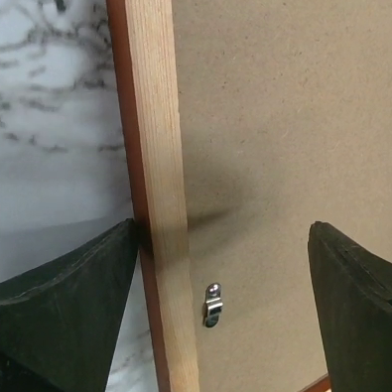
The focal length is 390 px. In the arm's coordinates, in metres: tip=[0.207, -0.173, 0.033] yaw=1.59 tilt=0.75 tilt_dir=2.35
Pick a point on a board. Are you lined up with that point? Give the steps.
Board: pixel (348, 89)
Going straight down, the gripper lands at: (202, 214)
Gap right in the picture ~ 0.079 m
Gap up in the picture ~ 0.044 m
Picture right, in the arm's axes = (cos(yaw), sin(yaw)) = (cos(1.59), sin(1.59)) = (-0.019, 1.000)
Picture up, in the arm's axes = (-sin(yaw), cos(yaw)) = (-1.000, -0.019)
Move = gap right * picture right + gap up * picture up = 0.079 * (-0.019, 1.000) + 0.044 * (-1.000, -0.019) = (-0.046, 0.078) m
New position = tip + move = (0.207, -0.173) + (-0.046, 0.078) = (0.161, -0.095) m
Length of the move = sqrt((-0.046)**2 + 0.078**2) = 0.091 m
Lined up (within 0.02 m)? 0.091 >= 0.02, so no
